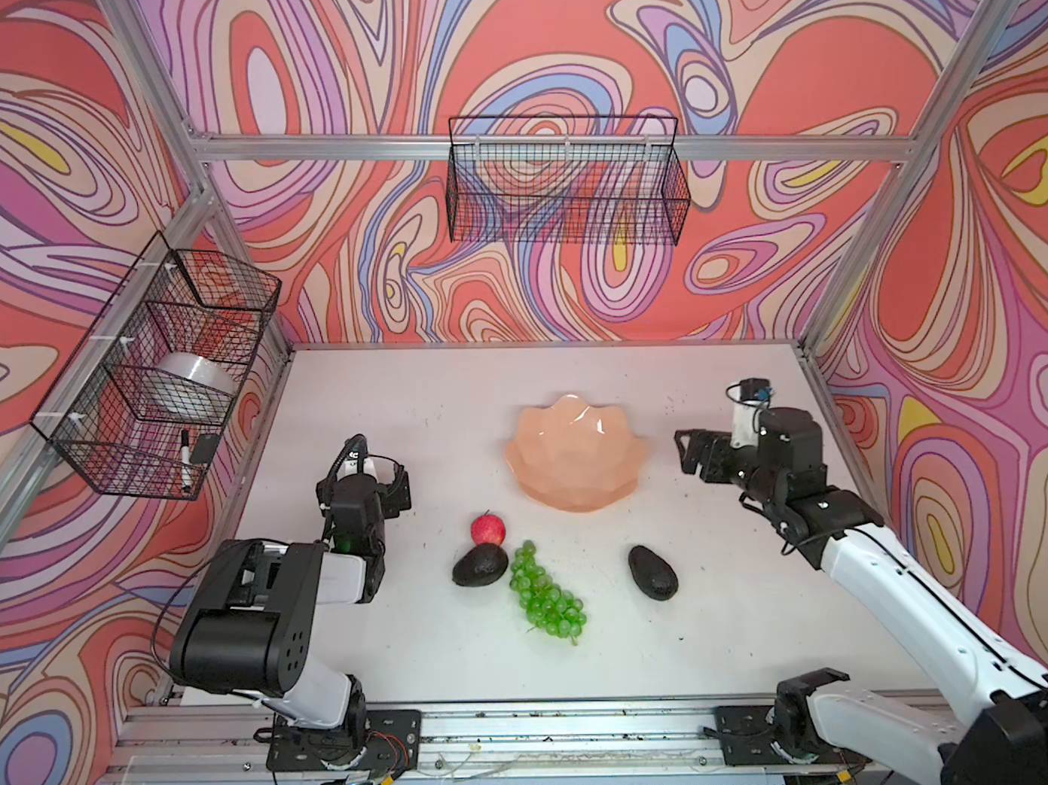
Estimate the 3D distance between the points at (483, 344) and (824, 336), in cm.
77.1
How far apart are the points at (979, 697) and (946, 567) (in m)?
0.572
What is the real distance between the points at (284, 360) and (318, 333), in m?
0.099
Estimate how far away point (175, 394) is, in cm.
72.0
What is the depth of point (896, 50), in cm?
83.8
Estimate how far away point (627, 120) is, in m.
0.921
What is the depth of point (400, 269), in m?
1.127
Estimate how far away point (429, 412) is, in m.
1.117
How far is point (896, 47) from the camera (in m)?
0.831
